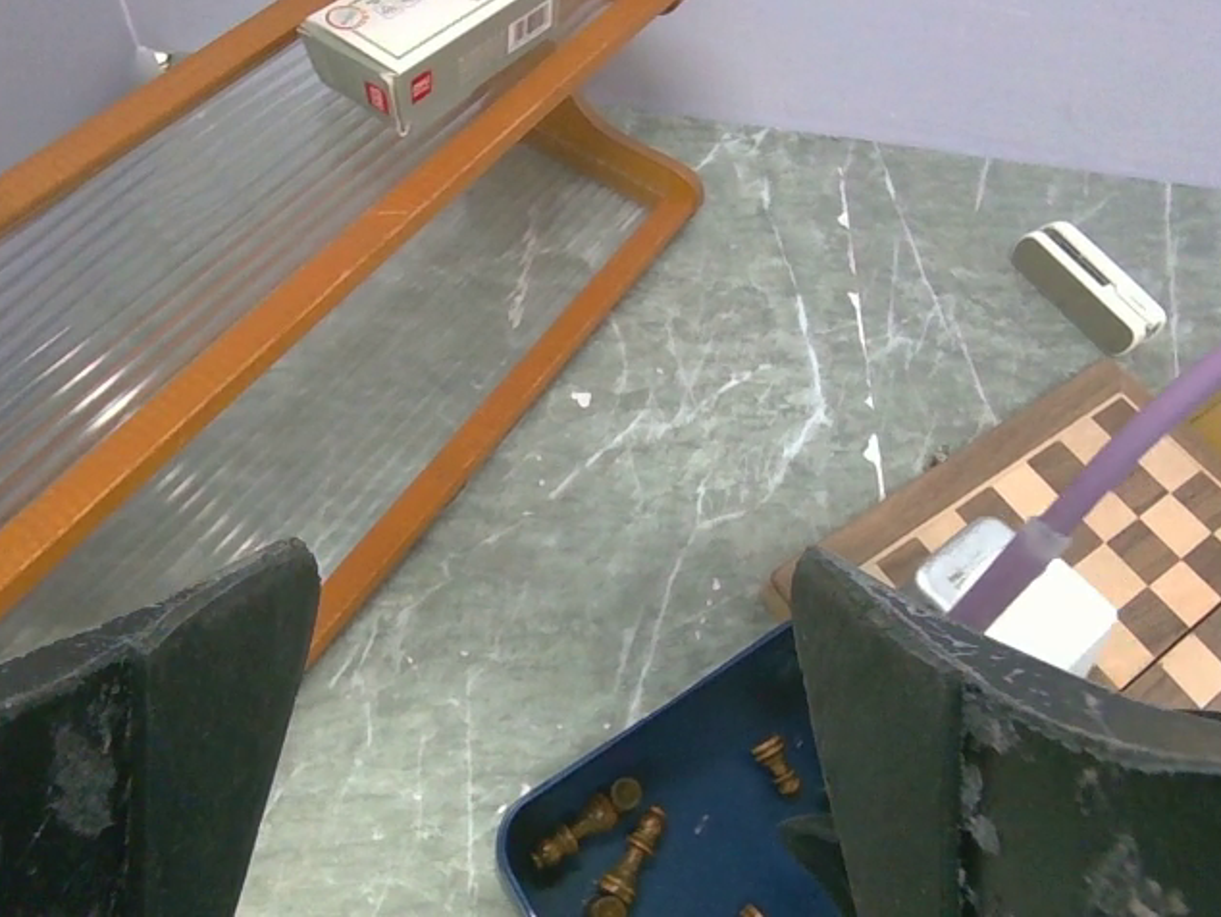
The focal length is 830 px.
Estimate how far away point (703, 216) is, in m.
0.585
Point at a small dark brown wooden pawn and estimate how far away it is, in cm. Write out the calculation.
Location: (596, 821)
Opposite edges: (540, 867), (612, 803)
Span in pixels = √((612 − 540)² + (867 − 803)²) = 96 px
Actual span ≈ 4.1 cm
Depth = focal length × actual span / span in pixels = 830 × 4.1 / 96 = 35.4 cm
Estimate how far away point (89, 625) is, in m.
0.401
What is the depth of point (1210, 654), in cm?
42.8
